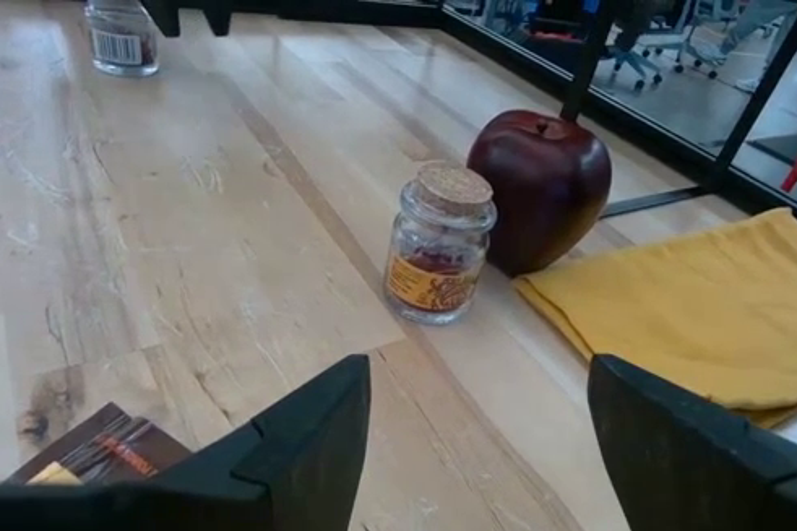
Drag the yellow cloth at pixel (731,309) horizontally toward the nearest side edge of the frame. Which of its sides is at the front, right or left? right
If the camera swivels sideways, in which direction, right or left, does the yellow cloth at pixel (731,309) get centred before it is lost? right
